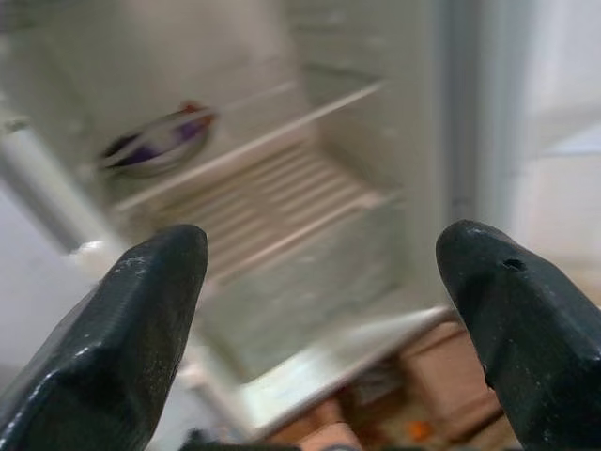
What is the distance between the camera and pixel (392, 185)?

62.7 cm

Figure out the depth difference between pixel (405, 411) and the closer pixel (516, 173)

42.7 cm

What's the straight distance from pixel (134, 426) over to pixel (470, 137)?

44.1 cm

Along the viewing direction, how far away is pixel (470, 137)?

42.6 cm

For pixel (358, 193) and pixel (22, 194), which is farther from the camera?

pixel (358, 193)

